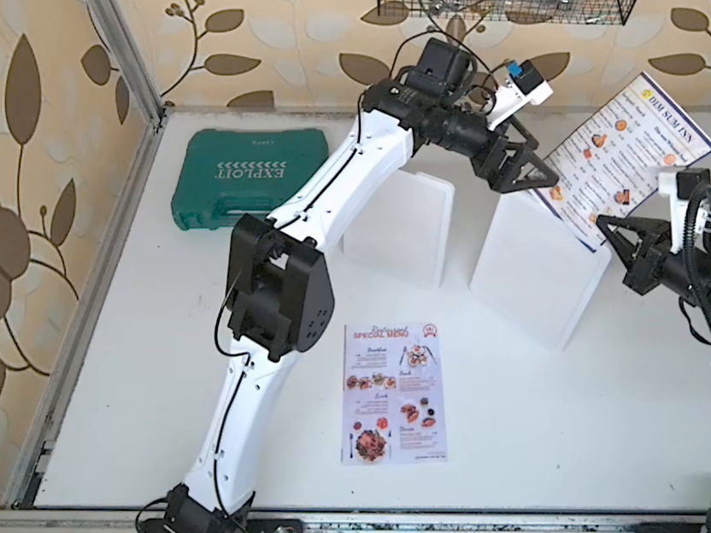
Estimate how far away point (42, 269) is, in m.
0.920
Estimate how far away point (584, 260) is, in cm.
78.8
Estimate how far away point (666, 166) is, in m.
0.729
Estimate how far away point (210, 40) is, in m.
1.133
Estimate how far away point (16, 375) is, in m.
0.862
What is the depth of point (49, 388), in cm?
93.6
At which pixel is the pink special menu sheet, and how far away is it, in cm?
(394, 395), 88.1 cm
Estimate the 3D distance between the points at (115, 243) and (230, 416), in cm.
59.2
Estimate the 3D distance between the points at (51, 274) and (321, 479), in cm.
50.6
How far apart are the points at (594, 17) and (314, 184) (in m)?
0.504
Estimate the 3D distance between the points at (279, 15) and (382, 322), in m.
0.553
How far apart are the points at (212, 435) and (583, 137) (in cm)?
55.2
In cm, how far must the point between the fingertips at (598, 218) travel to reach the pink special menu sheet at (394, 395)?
37.6
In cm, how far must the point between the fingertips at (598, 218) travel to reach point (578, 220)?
2.6
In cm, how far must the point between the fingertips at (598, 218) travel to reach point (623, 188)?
4.9
